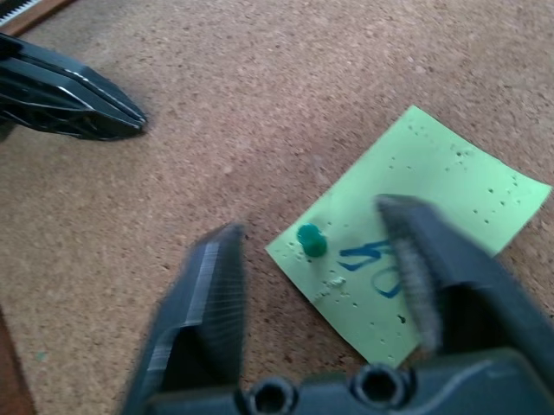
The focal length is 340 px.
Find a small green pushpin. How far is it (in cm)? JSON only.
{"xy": [312, 241], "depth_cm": 10.9}
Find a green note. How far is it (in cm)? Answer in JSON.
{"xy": [433, 191], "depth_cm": 11.7}
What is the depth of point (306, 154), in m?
0.135
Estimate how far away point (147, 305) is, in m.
0.117
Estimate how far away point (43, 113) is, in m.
0.140
